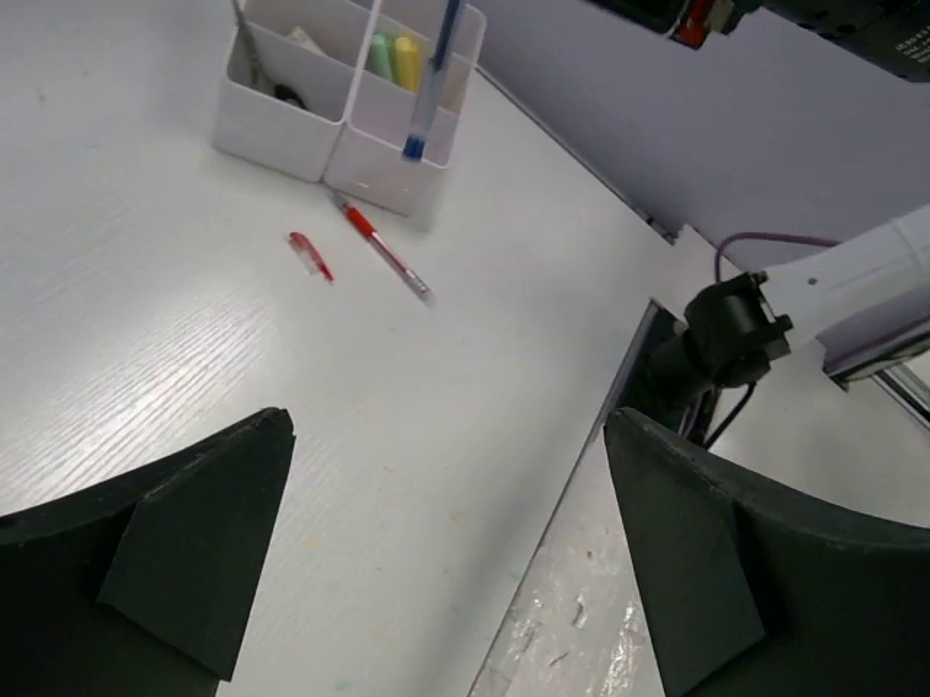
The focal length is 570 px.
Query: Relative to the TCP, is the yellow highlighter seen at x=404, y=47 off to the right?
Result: No
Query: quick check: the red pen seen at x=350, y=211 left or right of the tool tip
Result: Left
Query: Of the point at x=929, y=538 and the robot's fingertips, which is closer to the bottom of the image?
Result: The point at x=929, y=538
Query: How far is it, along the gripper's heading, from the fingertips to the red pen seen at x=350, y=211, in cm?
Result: About 33.3 centimetres
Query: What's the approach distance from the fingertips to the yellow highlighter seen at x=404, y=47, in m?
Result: About 0.421 metres
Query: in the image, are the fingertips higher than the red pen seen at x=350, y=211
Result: No
